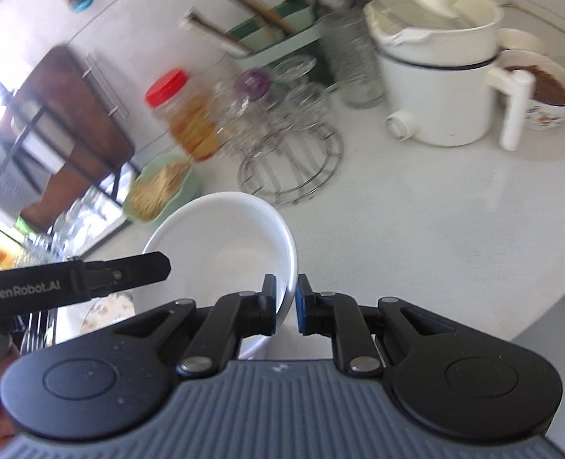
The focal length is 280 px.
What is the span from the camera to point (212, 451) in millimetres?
34

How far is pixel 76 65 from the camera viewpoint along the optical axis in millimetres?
360

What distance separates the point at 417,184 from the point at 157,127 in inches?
20.35

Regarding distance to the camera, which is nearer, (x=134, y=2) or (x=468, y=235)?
(x=468, y=235)

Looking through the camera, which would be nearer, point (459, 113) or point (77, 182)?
point (459, 113)

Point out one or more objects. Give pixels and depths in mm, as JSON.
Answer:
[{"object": "white bowl", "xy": [223, 241], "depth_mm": 187}]

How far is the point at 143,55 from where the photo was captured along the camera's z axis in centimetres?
41.2

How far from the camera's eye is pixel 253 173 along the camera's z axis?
0.444 metres

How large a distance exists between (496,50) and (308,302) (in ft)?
1.090

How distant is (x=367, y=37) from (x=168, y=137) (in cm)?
45.7

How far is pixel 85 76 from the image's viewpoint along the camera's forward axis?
1.234 ft

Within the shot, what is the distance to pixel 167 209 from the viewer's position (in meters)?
0.400

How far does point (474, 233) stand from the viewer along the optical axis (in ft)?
0.871

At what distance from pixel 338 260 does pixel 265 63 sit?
0.319 meters

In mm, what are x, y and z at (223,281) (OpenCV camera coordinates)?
(-40, 36, 190)

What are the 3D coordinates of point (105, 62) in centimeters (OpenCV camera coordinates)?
(-33.5, -30.9, 39.2)

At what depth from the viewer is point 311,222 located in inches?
14.15

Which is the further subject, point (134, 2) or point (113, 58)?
point (113, 58)
